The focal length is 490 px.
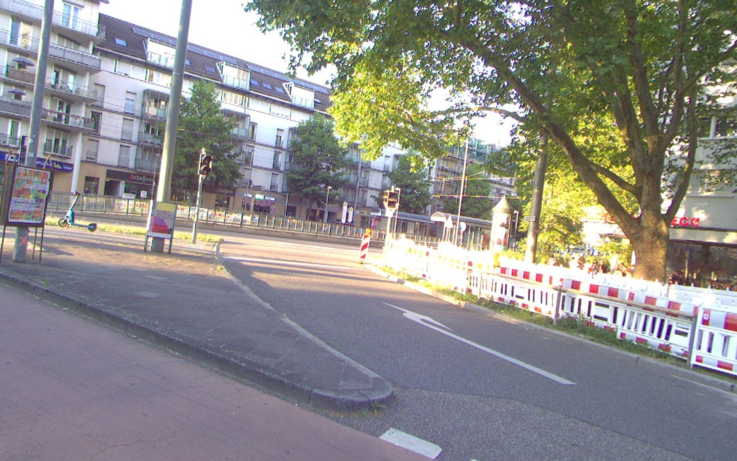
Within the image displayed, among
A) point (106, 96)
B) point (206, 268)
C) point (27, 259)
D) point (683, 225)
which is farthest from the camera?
point (106, 96)

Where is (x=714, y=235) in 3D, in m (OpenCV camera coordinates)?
(15.75, 0.24, 23.55)

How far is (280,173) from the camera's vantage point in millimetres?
62194

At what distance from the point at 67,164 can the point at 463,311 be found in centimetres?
4841

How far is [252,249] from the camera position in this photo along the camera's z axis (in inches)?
791

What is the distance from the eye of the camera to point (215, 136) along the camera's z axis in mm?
49462

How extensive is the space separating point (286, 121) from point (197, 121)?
16529mm

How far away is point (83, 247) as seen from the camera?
10.7 metres

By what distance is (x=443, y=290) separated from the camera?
46.5ft

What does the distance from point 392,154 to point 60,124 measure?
4482 centimetres

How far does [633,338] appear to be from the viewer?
30.6 ft

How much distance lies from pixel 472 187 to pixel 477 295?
2563 inches

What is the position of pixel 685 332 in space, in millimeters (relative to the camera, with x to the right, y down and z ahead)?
(7704, 2382, 12540)

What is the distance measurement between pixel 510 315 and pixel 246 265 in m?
7.00

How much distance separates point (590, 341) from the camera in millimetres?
9246

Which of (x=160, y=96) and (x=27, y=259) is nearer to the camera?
(x=27, y=259)

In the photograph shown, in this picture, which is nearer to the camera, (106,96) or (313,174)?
(106,96)

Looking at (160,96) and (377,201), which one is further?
(377,201)

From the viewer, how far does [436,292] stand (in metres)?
13.6

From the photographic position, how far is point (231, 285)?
29.1ft

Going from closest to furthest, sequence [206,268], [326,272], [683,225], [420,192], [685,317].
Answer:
1. [685,317]
2. [206,268]
3. [326,272]
4. [683,225]
5. [420,192]

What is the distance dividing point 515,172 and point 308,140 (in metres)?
41.5

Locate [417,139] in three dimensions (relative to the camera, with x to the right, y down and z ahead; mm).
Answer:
(2354, -4298, 24320)
